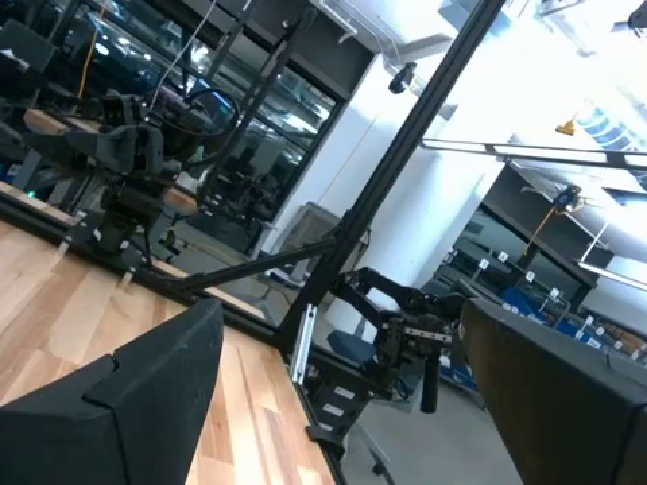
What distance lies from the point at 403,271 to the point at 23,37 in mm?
4040

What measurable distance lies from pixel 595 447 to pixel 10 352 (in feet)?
1.58

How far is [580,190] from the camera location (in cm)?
459.3

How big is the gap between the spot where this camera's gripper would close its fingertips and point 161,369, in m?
0.05

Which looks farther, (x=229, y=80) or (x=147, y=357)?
(x=229, y=80)

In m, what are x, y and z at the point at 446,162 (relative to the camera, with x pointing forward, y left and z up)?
(4.167, -1.158, 0.756)

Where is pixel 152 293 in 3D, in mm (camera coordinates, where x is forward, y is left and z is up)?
(740, 295, -87)

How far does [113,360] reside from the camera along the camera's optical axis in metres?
0.07

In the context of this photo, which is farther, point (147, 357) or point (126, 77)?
point (126, 77)

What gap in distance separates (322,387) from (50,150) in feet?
2.25

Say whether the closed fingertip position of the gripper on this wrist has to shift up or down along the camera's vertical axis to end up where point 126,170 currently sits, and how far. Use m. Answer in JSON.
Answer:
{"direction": "up", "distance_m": 0.112}

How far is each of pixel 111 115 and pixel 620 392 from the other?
0.66 meters

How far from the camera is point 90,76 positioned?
13.493 feet

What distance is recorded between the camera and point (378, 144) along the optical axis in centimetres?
435.2

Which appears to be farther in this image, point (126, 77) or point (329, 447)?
point (126, 77)

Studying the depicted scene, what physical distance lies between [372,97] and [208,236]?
213.3cm

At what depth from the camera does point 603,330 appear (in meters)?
4.71

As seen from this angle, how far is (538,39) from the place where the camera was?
2.92 metres

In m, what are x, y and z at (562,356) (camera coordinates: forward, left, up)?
(0.074, -0.040, -0.019)

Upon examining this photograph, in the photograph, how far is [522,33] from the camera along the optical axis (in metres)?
2.95

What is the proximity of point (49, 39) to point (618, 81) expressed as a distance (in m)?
4.68

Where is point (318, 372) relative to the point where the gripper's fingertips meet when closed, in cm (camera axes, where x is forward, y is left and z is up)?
(82.9, 1.7, -26.1)

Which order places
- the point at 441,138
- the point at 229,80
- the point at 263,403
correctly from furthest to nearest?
the point at 229,80, the point at 441,138, the point at 263,403

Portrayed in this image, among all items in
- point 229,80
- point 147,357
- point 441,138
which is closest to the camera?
point 147,357

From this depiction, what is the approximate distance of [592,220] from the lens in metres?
4.69

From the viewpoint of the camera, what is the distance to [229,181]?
273.7 cm

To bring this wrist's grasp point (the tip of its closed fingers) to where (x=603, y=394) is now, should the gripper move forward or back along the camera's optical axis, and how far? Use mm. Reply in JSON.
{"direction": "back", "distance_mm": 46}
